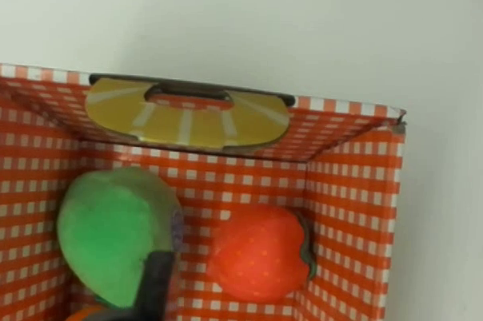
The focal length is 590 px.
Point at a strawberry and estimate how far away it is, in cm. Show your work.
Pixel: (259, 252)
Opposite edges: (254, 302), (265, 205)
Apparent size = √((265 − 254)² + (302 − 205)²) = 98 px
True size ≈ 4.9 cm
Depth = focal length × true size / apparent size = 590 × 4.9 / 98 = 29.5 cm
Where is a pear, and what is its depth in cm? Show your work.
Pixel: (114, 231)
Opposite edges: (76, 276), (157, 174)
Apparent size = √((157 − 76)² + (276 − 174)²) = 130 px
True size ≈ 6.5 cm
Depth = focal length × true size / apparent size = 590 × 6.5 / 130 = 29.5 cm
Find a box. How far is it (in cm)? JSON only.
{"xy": [11, 226], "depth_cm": 27.4}
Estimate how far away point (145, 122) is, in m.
0.22
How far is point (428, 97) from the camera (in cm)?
34.1
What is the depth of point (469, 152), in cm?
34.4
